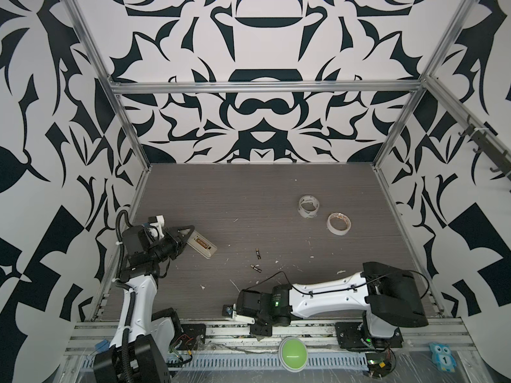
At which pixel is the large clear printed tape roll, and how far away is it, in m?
(308, 206), 1.070 m
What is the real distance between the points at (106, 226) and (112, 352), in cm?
65.7
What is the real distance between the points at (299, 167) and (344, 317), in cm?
69.8
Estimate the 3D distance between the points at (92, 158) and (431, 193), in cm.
124.2
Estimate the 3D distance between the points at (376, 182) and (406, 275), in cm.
81.4
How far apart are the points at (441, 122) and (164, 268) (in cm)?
105.3
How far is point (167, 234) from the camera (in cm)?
72.2
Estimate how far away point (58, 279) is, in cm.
71.1
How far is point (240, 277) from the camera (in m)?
0.88
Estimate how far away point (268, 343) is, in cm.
74.9
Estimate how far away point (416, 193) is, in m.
1.00
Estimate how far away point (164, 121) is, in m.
1.08
